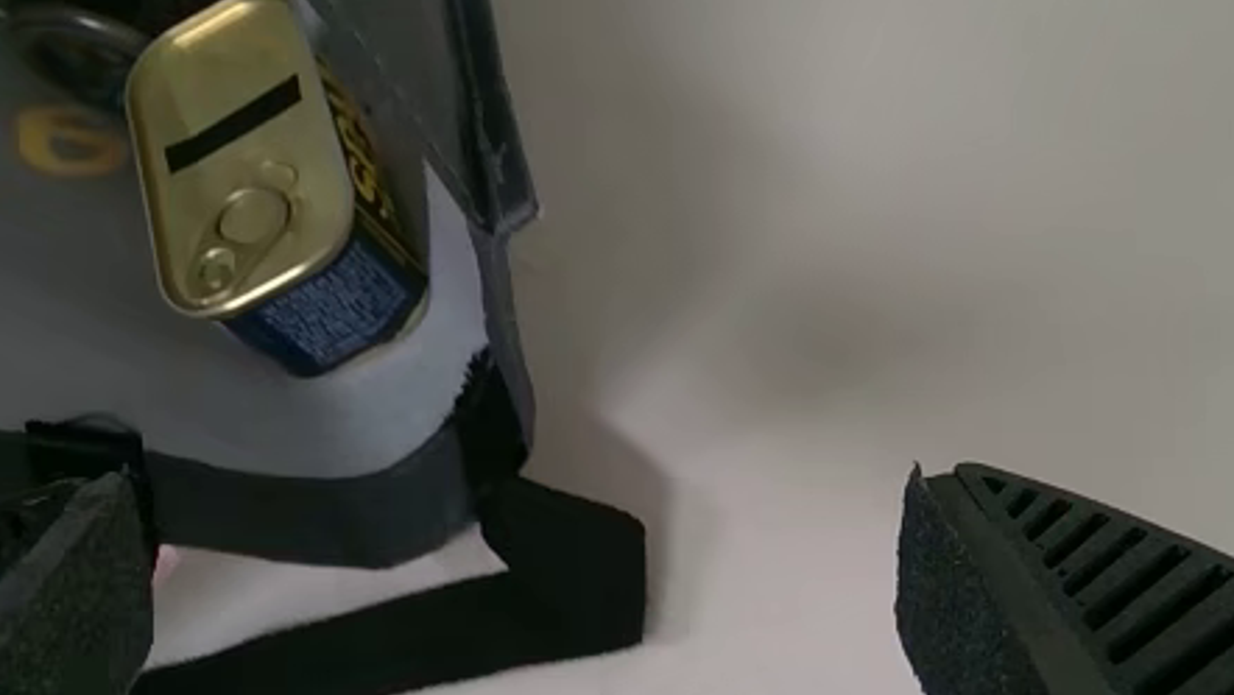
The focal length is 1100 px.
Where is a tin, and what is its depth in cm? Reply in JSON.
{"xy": [274, 224], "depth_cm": 27.3}
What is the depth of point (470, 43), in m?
0.209
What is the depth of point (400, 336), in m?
0.303
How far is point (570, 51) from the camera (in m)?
0.321
